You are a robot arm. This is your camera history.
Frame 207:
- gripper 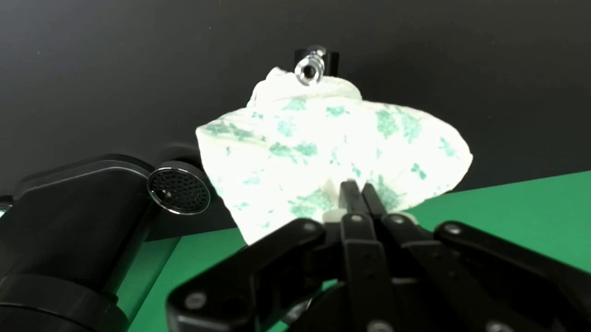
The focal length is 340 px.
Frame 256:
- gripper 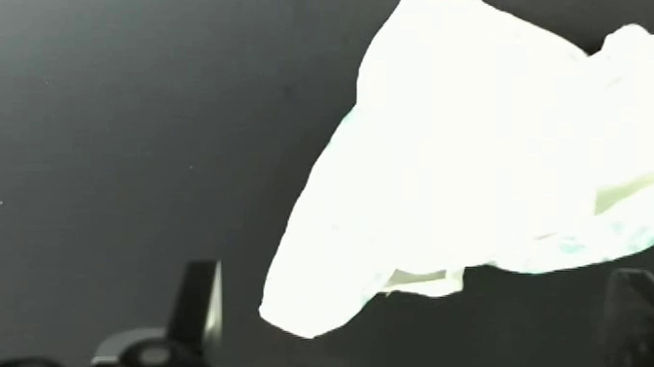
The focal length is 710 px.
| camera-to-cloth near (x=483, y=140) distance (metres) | 0.336 |
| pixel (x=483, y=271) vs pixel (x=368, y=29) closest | pixel (x=368, y=29) |
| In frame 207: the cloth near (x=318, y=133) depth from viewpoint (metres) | 0.172 |
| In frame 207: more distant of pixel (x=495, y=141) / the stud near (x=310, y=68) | pixel (x=495, y=141) |
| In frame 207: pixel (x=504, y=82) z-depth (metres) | 0.382 |
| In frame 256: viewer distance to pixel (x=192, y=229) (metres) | 0.369 |
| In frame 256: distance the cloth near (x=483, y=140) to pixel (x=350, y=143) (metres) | 0.061 |
